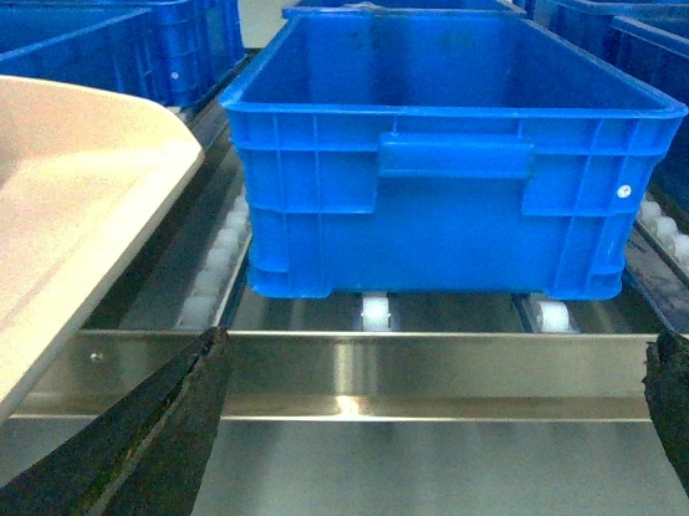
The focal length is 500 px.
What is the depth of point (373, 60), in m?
0.726
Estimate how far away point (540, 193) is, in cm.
36.7
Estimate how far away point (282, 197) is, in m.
0.367
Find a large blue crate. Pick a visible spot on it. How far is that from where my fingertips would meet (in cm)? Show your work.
Where the fingertips would meet: at (415, 340), depth ≈ 10.1 cm
Large blue crate: at (450, 156), depth ≈ 33.6 cm
Ahead = object depth − fingertip depth = 33.6 − 10.1 = 23.5 cm
Right of the fingertips ≈ 4.4 cm
Down from the fingertips ≈ -7.1 cm
Total distance = √(ahead² + right² + down²) = √(23.5² + 4.4² + (-7.1)²) = 24.9 cm
